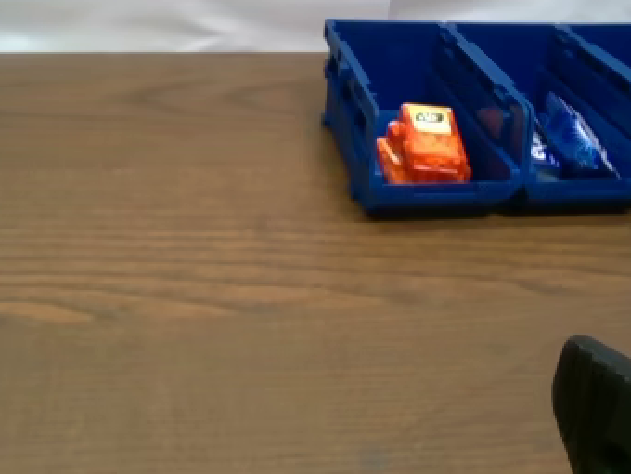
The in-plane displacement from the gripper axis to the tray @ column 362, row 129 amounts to 5.4 cm right and 9.2 cm down.
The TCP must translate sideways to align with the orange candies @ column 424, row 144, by 9.4 cm right.
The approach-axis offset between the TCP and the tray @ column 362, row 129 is 29.5 cm.
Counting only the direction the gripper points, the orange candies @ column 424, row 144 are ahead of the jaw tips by 29.2 cm.
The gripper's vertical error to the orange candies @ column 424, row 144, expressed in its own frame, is 10.0 cm down.
